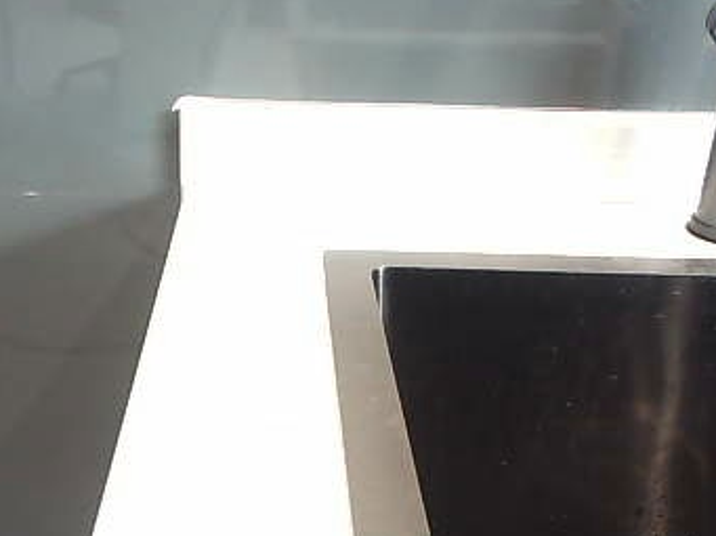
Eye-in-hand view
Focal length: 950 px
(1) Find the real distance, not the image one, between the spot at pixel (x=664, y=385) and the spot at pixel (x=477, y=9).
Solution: approx. 9.9 inches
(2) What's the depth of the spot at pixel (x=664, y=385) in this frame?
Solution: approx. 20.8 inches
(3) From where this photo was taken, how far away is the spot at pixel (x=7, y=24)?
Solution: approx. 22.2 inches
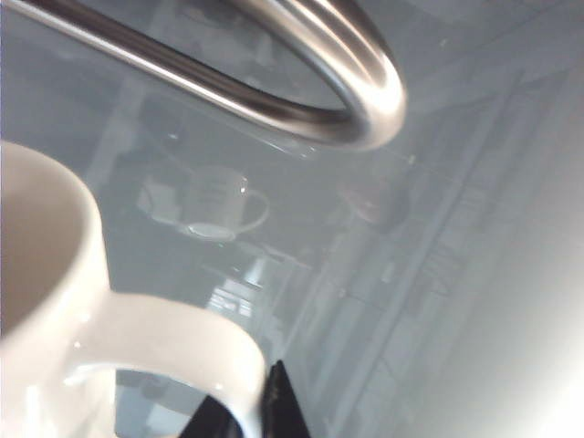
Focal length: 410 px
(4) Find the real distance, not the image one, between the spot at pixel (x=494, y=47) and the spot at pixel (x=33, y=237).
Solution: approx. 14.8 inches
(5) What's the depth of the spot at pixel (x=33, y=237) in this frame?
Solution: approx. 3.7 inches
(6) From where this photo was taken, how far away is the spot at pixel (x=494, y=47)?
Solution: approx. 14.0 inches
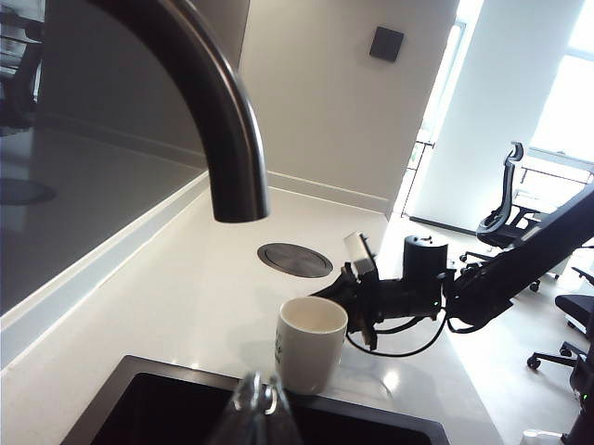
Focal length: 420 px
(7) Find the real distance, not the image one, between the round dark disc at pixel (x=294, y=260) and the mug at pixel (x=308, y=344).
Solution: approx. 16.4 inches
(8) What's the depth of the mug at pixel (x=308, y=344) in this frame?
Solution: approx. 19.3 inches
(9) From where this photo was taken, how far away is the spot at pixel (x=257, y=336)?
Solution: approx. 24.4 inches
